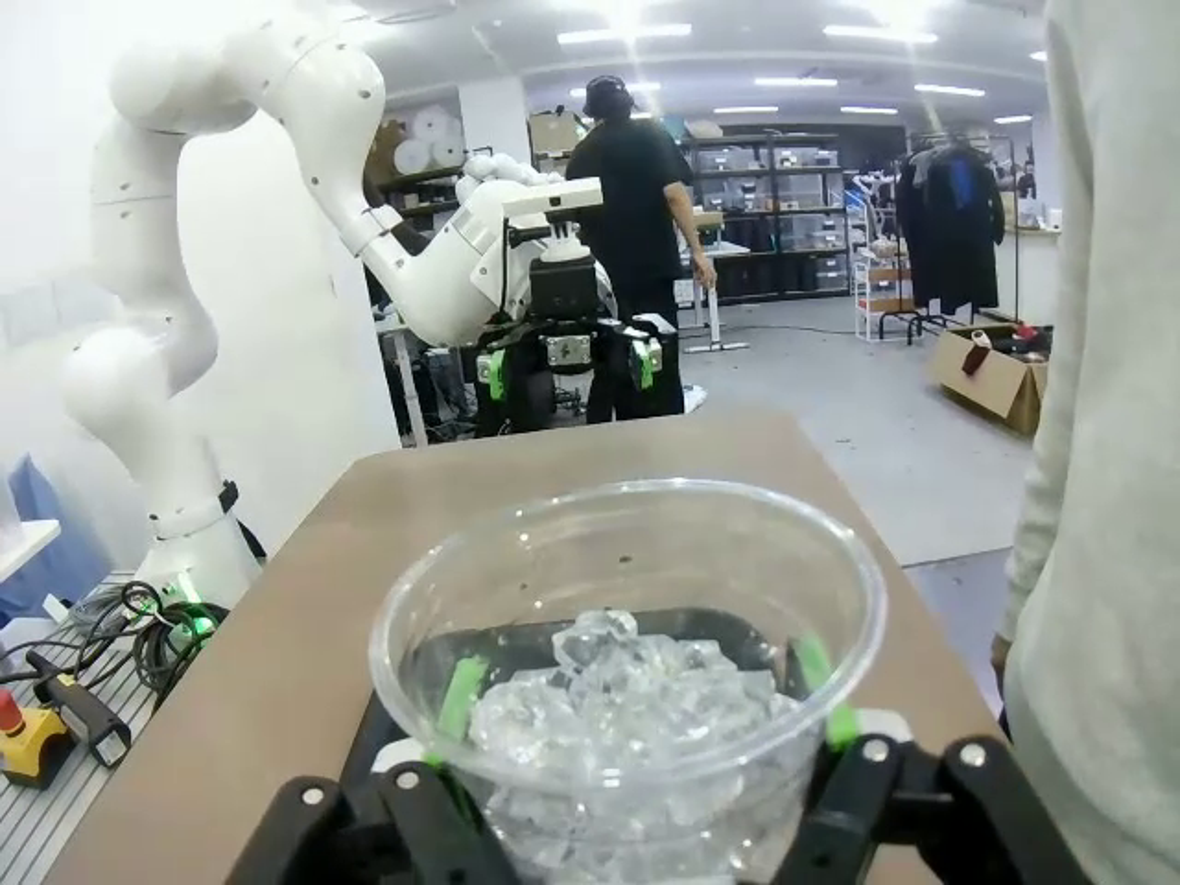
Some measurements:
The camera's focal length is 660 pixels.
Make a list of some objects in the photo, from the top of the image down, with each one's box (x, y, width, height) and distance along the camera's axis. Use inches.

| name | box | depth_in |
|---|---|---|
| cardboard box | [529, 112, 50, 43] | 198.2 |
| black metal shelf | [682, 133, 170, 171] | 222.5 |
| blue fabric | [950, 159, 24, 51] | 131.6 |
| white rolling cart | [852, 249, 62, 94] | 173.6 |
| cardboard box | [931, 324, 118, 111] | 106.1 |
| blue fabric | [0, 455, 112, 170] | 69.2 |

